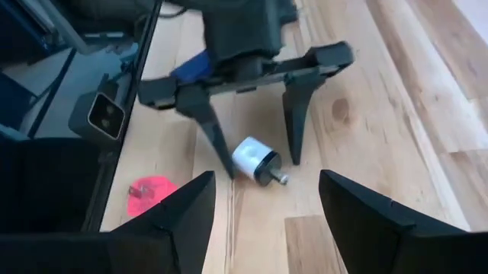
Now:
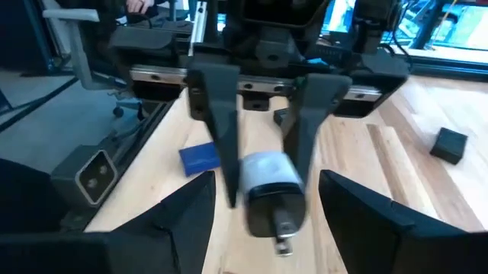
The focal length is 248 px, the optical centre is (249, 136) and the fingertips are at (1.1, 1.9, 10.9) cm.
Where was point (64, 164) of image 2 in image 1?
[74, 115]
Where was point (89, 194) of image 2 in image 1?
[107, 132]
